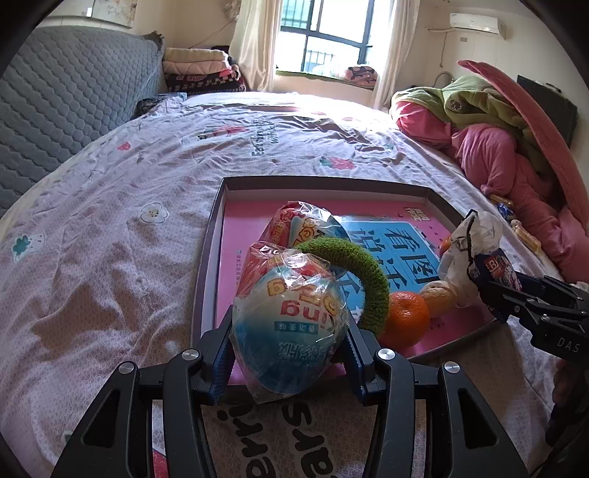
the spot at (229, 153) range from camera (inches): 14.2
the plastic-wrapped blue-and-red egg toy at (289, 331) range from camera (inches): 3.1
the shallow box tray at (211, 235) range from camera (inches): 7.2
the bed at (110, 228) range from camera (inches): 7.4
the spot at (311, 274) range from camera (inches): 3.8
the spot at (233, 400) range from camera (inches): 4.3
